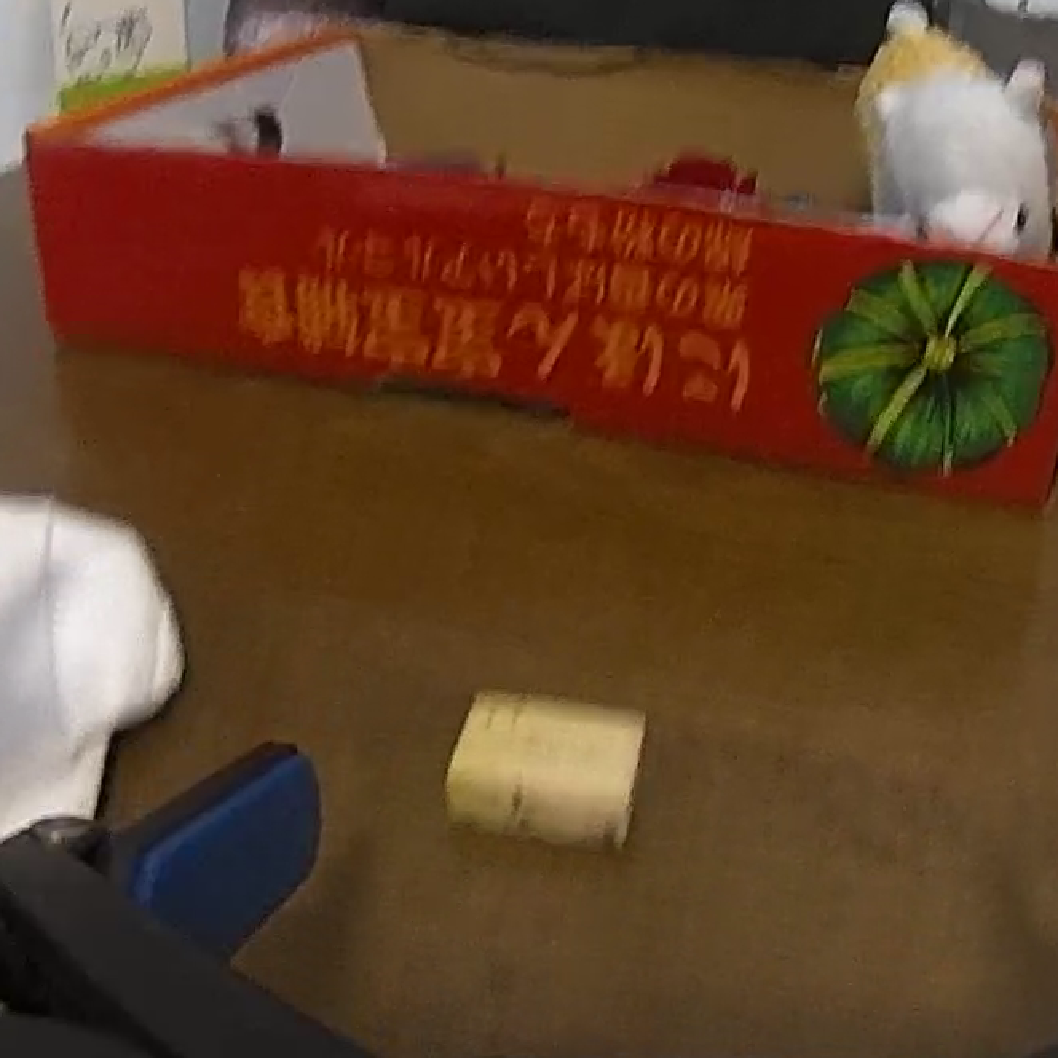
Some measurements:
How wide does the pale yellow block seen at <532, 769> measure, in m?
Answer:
0.031
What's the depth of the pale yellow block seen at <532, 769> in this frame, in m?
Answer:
0.193
